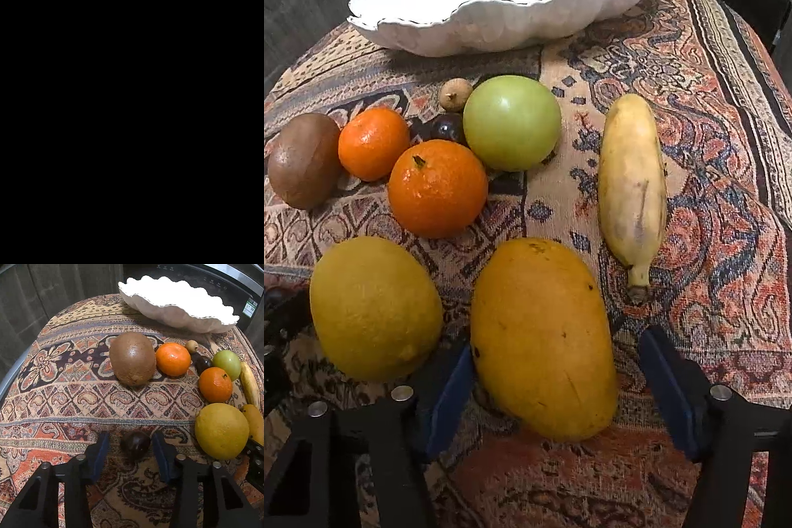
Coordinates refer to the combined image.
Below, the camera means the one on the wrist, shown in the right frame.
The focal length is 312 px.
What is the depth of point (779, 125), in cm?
16.1
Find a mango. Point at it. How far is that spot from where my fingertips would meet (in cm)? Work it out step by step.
Where the fingertips would meet: at (562, 334), depth ≈ 12.9 cm
Mango: at (543, 338), depth ≈ 9.2 cm
Ahead = object depth - fingertip depth = 9.2 - 12.9 = -3.7 cm
Right of the fingertips ≈ -0.6 cm
Down from the fingertips ≈ -0.9 cm
Total distance = √(ahead² + right² + down²) = √((-3.7)² + (-0.6)² + (-0.9)²) = 3.9 cm
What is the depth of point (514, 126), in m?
0.13
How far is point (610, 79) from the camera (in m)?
0.18
